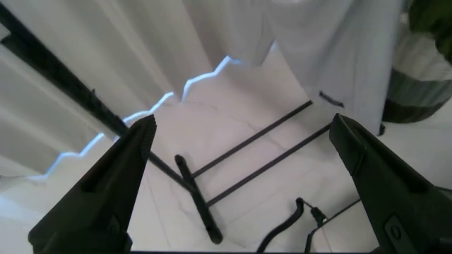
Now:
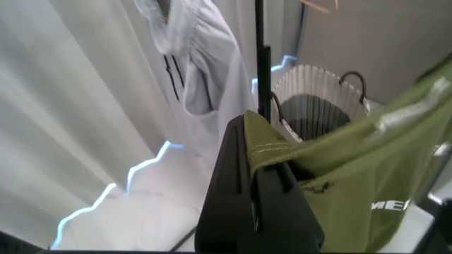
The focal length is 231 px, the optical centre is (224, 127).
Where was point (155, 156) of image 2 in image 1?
[213, 70]
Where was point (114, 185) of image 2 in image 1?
[172, 93]
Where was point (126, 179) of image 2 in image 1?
[183, 90]
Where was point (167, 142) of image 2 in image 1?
[227, 57]
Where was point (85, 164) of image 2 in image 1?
[145, 64]
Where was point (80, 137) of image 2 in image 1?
[140, 30]
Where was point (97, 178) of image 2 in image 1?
[155, 83]
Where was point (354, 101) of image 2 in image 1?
out of view
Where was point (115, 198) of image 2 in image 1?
[171, 106]
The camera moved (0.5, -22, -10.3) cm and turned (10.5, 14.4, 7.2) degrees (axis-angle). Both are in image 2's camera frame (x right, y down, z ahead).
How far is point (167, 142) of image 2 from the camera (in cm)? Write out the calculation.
Same point in image 1: (227, 57)
Lens distortion: small
Without the rotation = (227, 57) rotated by (-10.5, -14.4, -7.2) degrees = (163, 104)
Shift in y = 104 - 142 = -38 px
Pixels from centre = 104 - 127 = -23 px
Depth = (focal length · move down - pixels from centre · move ahead) / shift = (231 · (-22) - (-23) · (-10.3)) / (-38) = (-5082 - 236.9) / (-38) = -5318.9 / (-38) = 140.0 cm
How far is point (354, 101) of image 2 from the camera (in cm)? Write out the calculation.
Same point in image 1: out of view, so can't triangulate
Estimated depth ≈ 86.3 cm
